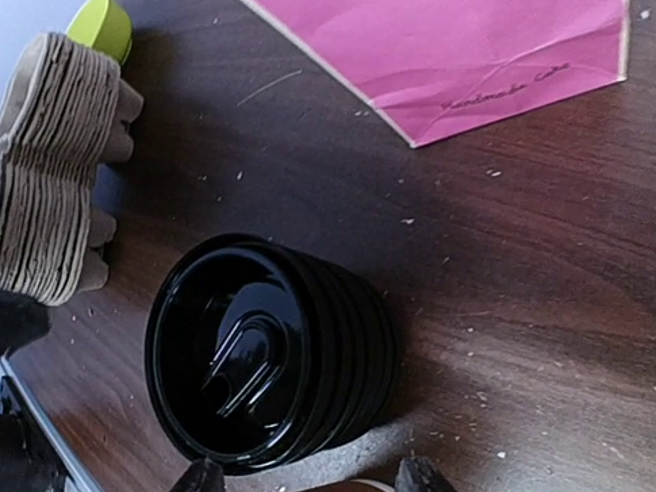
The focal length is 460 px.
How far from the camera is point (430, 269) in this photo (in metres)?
0.209

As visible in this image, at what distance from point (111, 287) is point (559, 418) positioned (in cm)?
33.6

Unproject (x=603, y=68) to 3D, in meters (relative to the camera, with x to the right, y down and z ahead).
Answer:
(0.117, -0.074, 0.160)

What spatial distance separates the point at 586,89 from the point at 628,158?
0.121 ft

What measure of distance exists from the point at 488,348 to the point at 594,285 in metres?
0.053

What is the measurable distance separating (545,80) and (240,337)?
0.163 metres

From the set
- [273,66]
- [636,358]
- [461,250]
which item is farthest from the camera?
[273,66]

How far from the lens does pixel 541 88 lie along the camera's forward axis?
0.173 metres

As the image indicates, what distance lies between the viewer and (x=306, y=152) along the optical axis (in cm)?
26.2

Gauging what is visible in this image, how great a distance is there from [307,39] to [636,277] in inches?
6.08

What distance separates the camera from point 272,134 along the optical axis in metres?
0.278

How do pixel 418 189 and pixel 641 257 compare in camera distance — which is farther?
pixel 418 189

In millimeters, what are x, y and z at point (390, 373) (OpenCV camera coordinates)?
(26, 53, 186)

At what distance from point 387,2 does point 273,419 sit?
14.9 centimetres

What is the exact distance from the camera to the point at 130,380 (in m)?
0.319

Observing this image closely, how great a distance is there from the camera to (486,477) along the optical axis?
6.94 inches

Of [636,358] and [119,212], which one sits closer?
[636,358]

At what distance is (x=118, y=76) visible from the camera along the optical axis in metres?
0.325

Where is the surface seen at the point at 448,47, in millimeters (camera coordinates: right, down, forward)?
(41, -65, 139)

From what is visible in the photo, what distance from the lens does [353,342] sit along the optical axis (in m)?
0.160

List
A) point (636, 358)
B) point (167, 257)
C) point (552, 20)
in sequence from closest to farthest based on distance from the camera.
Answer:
1. point (552, 20)
2. point (636, 358)
3. point (167, 257)

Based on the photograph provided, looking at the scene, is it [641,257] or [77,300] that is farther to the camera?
[77,300]

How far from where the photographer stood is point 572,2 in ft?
0.392
